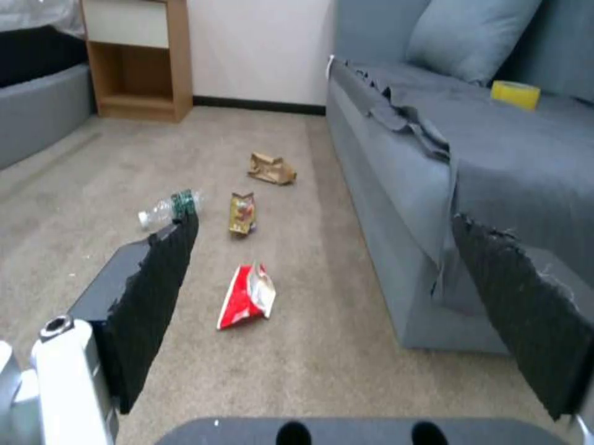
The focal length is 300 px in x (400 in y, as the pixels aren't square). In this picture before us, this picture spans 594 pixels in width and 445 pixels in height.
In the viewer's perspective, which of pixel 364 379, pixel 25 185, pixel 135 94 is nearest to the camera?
pixel 364 379

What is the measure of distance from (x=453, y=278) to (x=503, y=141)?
0.759 feet

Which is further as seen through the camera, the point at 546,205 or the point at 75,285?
the point at 75,285

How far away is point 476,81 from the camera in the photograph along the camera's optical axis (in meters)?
1.062

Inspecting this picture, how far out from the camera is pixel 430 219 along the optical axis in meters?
0.474

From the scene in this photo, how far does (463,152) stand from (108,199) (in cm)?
98.3

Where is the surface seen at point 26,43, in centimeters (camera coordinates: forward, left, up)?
(112.8, 101.9, 50.7)

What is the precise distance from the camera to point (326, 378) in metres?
0.556

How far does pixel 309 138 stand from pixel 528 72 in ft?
3.027

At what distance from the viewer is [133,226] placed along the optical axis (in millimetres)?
852

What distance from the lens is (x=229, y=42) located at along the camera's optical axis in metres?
1.749

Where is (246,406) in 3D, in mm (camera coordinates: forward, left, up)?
(503, 86, -232)

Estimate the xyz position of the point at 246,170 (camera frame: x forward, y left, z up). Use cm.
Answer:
(120.5, 20.4, 15.9)

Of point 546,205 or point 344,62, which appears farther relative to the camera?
point 344,62

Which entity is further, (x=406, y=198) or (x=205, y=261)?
(x=205, y=261)

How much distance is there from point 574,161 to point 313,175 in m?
0.829

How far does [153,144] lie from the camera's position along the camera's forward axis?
4.327 feet

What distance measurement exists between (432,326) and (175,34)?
5.069 feet

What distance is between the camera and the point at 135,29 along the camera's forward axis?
1.403m

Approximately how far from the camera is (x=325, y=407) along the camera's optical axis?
514mm

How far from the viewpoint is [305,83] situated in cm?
184.7

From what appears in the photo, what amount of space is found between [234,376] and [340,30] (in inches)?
58.62

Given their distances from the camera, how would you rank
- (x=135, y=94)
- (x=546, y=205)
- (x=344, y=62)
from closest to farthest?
(x=546, y=205), (x=344, y=62), (x=135, y=94)
